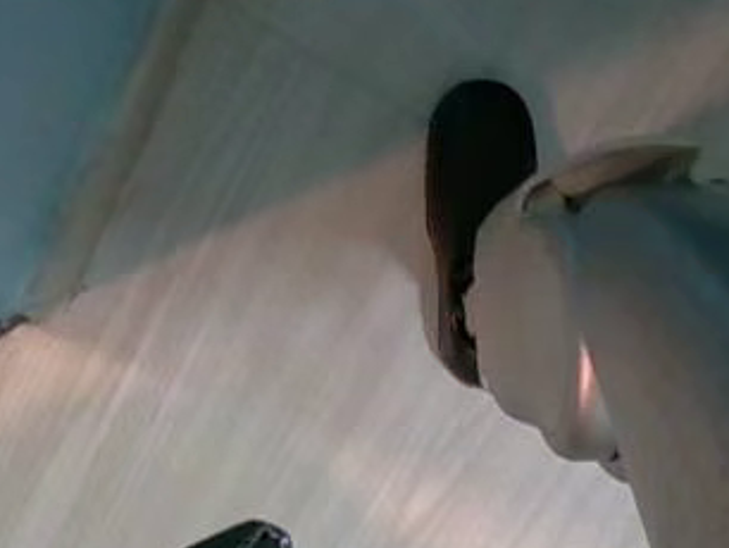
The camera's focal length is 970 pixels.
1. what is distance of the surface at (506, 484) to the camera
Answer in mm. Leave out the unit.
617
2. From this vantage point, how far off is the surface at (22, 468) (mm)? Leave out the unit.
630
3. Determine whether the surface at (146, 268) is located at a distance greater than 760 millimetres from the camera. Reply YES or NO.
NO
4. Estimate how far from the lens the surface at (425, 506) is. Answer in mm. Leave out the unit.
623
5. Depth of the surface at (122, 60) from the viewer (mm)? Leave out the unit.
582
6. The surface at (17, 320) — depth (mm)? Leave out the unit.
615
